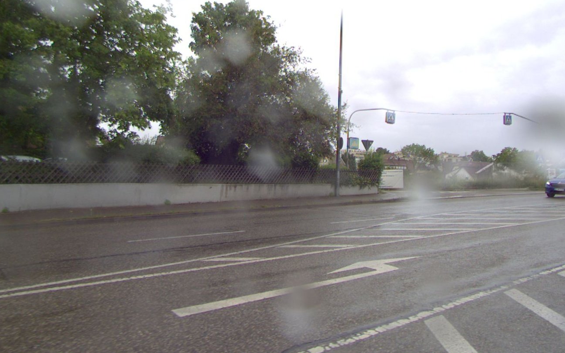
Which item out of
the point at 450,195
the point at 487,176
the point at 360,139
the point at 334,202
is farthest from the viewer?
the point at 487,176

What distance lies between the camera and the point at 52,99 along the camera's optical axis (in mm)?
14853

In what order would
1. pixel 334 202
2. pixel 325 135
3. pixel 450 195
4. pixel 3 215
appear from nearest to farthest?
pixel 3 215 → pixel 334 202 → pixel 325 135 → pixel 450 195

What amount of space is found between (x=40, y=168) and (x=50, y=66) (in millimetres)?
3496

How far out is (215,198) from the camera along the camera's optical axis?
1698 centimetres

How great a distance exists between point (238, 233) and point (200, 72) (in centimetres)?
1610

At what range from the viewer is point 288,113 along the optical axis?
783 inches

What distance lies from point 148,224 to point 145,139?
1071 cm

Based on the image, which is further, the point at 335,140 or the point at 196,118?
the point at 335,140

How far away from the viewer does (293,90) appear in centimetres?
2010

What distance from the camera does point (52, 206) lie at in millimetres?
13194

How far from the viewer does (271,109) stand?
22.2 metres

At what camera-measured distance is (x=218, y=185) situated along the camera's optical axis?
57.1 feet

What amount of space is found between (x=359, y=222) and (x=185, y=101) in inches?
507

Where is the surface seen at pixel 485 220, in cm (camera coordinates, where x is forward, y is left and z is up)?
(1290, -588, -122)

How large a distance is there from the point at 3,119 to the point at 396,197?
54.5 feet

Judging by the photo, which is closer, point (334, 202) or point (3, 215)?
point (3, 215)

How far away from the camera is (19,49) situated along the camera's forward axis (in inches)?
474

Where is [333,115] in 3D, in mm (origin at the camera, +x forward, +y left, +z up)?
(24055, -2841, 3278)

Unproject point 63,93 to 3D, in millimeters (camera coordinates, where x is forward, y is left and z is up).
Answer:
(16175, 8594, 3122)

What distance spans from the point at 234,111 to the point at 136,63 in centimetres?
637

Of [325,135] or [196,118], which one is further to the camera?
[325,135]

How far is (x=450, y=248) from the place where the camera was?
27.3 ft
